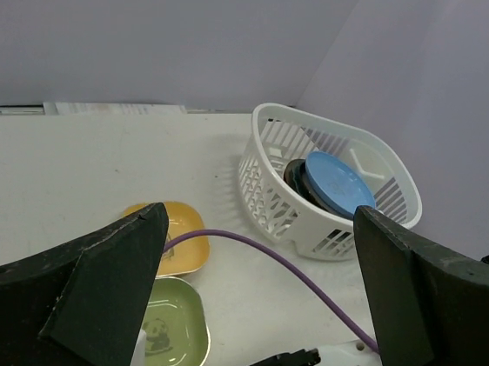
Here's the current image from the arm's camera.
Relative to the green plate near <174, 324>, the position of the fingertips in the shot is higher.
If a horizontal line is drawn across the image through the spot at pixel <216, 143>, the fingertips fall below it.
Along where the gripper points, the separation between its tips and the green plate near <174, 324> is 6 cm.
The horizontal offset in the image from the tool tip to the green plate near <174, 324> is 14 cm to the left.
